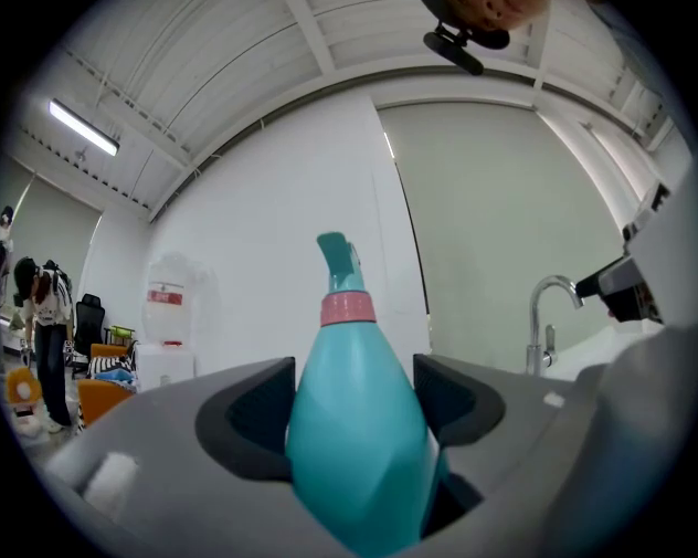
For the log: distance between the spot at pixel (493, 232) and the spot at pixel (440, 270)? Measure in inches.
The distance is about 11.7 inches.
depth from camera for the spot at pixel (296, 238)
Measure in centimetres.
Around 60.0 centimetres.
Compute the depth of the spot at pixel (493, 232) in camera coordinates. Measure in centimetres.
Estimated at 53.5 centimetres.
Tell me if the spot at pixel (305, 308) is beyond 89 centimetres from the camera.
no
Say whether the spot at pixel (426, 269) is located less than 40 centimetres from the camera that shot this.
no
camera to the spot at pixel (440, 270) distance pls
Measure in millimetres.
I'd say 563 millimetres.
